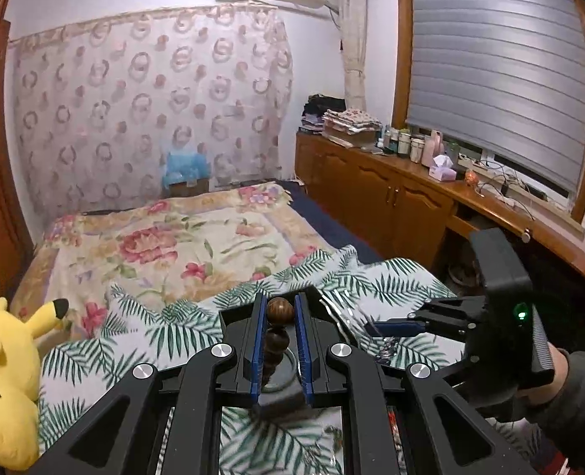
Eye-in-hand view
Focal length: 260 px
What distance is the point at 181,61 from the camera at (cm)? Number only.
142.8
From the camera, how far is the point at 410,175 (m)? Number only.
1.300
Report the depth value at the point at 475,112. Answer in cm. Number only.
119.5
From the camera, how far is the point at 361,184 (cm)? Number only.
164.7
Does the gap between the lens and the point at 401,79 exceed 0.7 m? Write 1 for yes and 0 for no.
1
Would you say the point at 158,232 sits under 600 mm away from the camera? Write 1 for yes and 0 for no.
0
